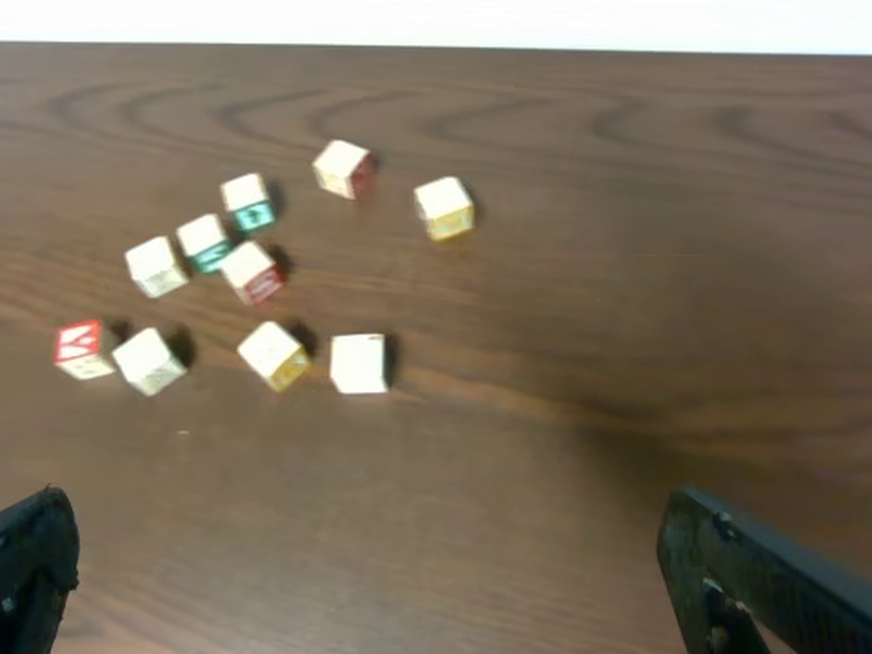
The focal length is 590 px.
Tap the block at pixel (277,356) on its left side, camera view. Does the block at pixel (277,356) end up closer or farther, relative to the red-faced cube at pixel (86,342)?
Farther
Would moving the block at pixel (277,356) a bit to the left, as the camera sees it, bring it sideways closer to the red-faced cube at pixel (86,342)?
Yes
